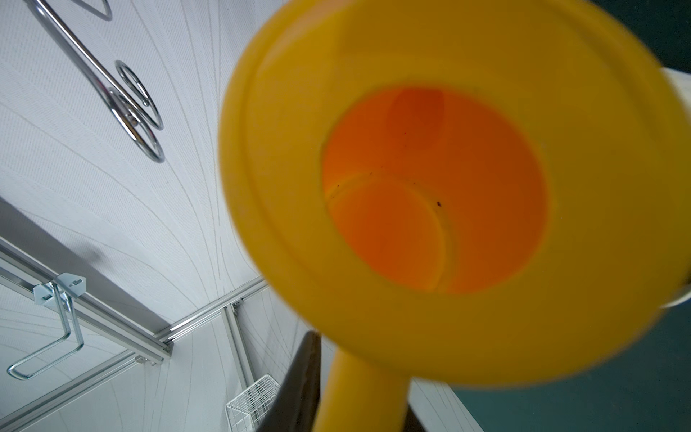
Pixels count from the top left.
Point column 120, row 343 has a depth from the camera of 55.1 centimetres.
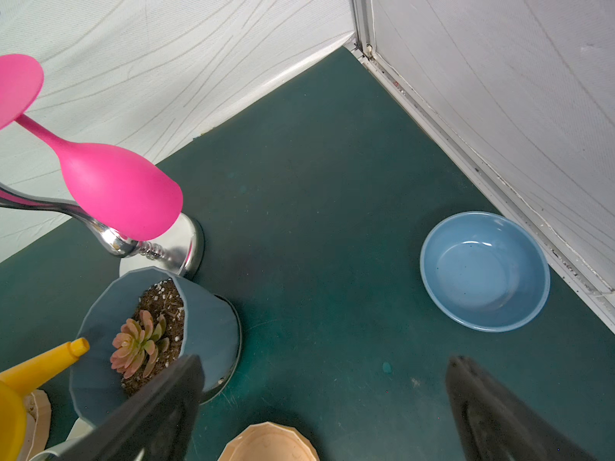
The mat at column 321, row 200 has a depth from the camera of 40.6 centimetres.
